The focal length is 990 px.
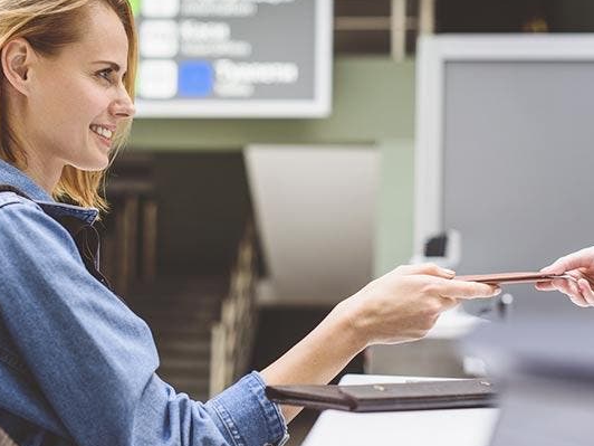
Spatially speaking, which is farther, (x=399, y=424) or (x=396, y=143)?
(x=396, y=143)

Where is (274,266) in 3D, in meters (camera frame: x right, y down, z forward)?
(-0.23, 0.43, 9.86)

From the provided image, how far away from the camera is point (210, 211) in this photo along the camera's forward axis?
34.3ft

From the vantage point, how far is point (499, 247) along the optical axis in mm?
3812

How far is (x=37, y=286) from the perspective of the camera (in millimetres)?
968

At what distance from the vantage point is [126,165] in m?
10.9

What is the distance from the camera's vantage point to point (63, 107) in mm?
1140

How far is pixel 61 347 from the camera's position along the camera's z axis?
0.97m

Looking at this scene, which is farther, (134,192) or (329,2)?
(134,192)

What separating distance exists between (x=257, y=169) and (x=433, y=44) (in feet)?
12.5

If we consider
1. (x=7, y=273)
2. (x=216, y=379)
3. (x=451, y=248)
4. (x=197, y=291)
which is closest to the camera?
(x=7, y=273)

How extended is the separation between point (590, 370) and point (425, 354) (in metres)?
2.25

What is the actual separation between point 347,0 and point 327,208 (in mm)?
1731

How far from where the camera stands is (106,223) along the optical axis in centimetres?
1081

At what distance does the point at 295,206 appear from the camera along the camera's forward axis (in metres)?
8.31

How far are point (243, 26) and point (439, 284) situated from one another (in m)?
4.04

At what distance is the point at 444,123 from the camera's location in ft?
12.5

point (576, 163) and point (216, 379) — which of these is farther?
point (216, 379)

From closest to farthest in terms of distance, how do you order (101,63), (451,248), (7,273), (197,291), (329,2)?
(7,273), (101,63), (451,248), (329,2), (197,291)

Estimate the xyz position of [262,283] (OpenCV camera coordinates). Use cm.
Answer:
(-37, 65, 1061)

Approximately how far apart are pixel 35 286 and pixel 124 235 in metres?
9.45

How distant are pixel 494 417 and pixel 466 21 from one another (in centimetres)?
751

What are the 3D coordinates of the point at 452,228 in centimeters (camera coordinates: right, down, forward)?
(59, 2, 379)
